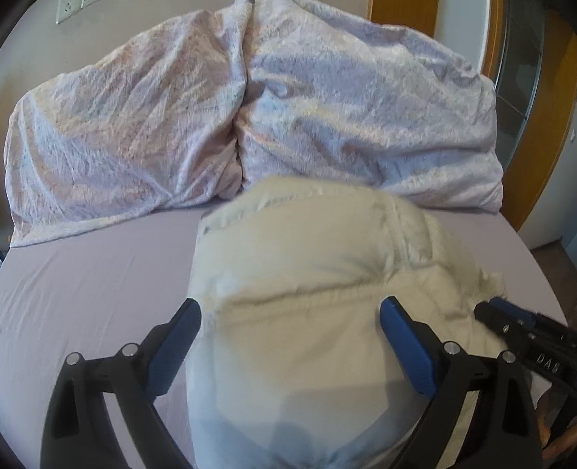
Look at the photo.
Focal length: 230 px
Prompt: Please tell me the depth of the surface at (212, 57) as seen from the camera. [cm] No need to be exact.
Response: Somewhere near 25 centimetres.

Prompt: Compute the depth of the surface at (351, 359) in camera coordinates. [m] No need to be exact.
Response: Looks like 0.10 metres.

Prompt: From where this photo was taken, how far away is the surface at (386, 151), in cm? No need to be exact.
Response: 32 centimetres from the camera.

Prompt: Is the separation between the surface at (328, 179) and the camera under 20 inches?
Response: yep

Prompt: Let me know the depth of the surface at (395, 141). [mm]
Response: Roughly 305 millimetres.

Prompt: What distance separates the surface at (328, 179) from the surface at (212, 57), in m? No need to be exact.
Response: roughly 0.26 metres

